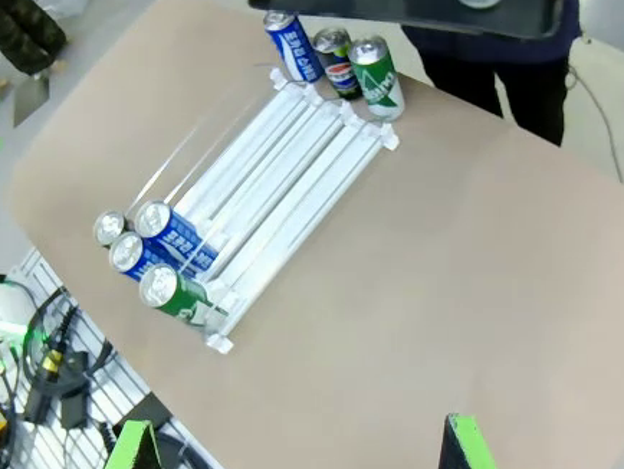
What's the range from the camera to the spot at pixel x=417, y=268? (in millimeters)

Roughly 644 millimetres

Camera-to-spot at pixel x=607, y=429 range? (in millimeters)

Roughly 494 millimetres

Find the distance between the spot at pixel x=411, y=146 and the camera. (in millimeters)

Roughly 716 millimetres

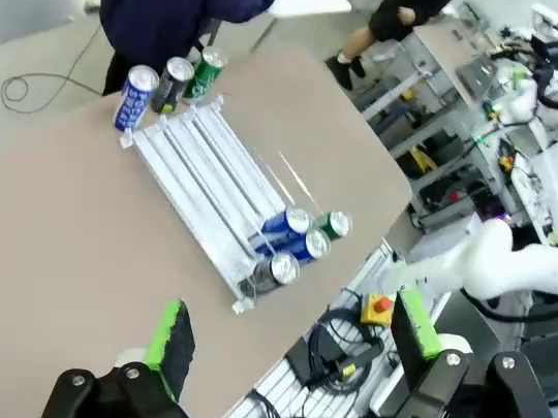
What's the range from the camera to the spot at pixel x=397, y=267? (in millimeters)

Roughly 1089 millimetres

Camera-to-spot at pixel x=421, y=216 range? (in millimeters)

Roughly 2590 millimetres

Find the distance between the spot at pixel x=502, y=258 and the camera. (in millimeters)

Roughly 798 millimetres

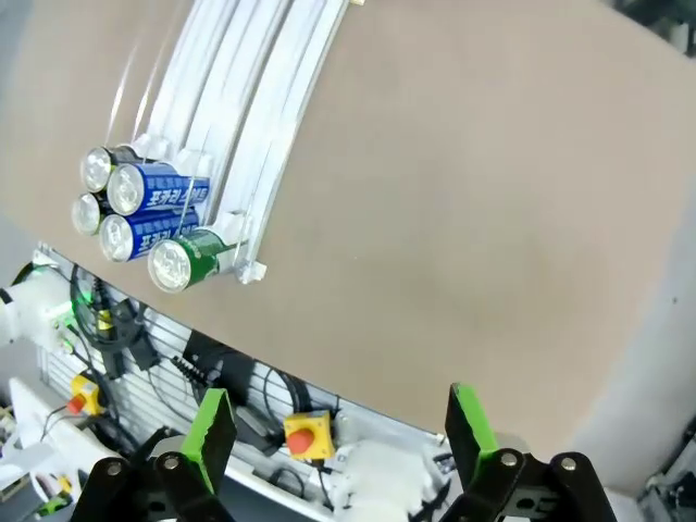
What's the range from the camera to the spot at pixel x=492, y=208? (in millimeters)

Roughly 420 millimetres

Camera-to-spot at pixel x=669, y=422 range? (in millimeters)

Roughly 1277 millimetres

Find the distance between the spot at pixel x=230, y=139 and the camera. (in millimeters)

Roughly 455 millimetres

